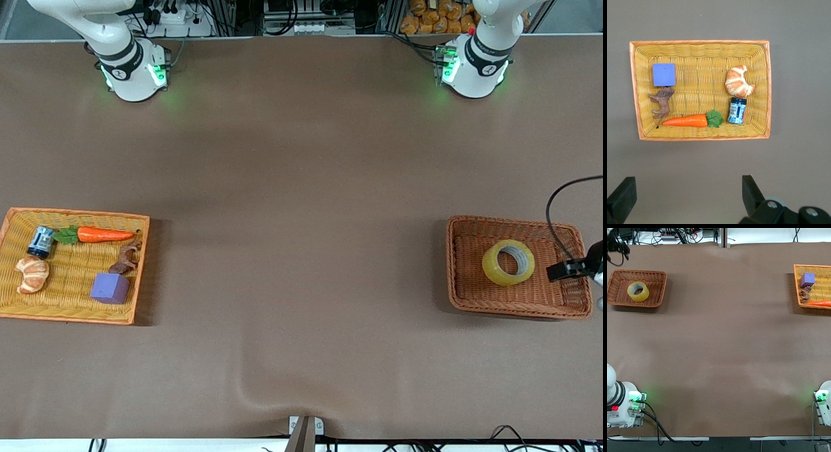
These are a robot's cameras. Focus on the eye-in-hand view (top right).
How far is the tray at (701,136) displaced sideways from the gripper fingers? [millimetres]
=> right by 12 millimetres
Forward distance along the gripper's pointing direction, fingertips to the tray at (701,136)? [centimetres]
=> approx. 37.9 centimetres
